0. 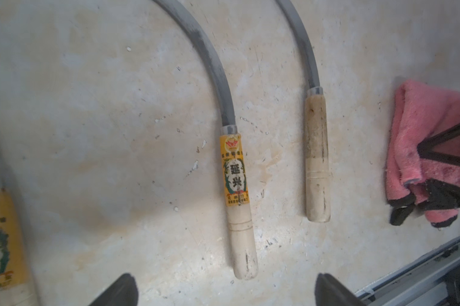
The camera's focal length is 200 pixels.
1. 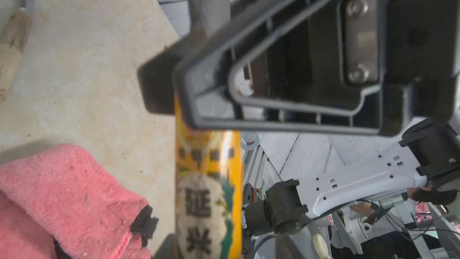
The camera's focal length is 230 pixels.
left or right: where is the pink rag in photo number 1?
Left
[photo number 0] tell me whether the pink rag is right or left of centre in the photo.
Right
